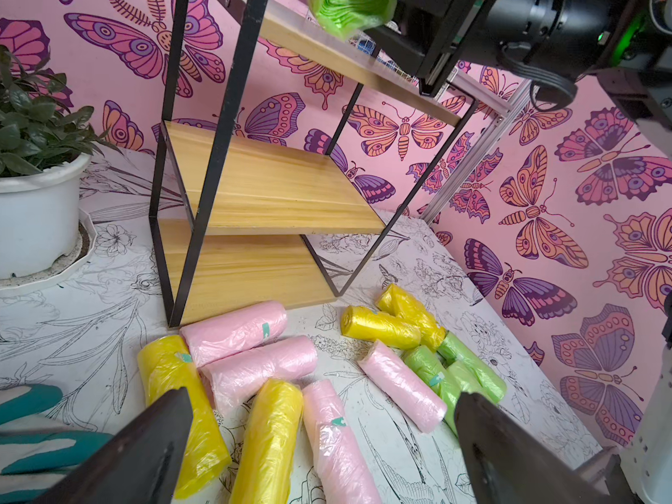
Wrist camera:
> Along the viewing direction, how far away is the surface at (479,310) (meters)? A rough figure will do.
Estimated at 0.79 meters.
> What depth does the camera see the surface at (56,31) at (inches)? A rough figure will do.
Approximately 17 inches.
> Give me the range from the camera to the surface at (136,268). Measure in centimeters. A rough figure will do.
Estimated at 40 centimeters.
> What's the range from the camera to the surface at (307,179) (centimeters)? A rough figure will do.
It's about 44 centimeters away.
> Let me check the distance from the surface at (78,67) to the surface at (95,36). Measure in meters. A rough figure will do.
It's about 0.06 meters.
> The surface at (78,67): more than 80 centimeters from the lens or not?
No.
